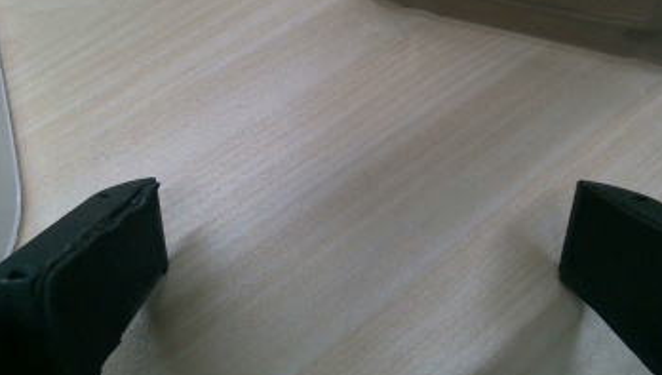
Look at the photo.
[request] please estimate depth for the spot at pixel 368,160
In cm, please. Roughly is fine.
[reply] Depth: 11 centimetres.
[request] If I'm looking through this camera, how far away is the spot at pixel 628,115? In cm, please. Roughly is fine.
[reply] That's 12 centimetres.
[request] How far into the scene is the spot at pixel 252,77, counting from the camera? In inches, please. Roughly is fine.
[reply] Approximately 5 inches.
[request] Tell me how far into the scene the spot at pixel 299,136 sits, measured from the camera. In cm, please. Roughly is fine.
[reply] The depth is 11 centimetres.
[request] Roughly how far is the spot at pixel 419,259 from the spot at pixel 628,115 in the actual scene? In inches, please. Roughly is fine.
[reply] 3 inches
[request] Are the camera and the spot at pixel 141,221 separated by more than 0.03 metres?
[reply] yes
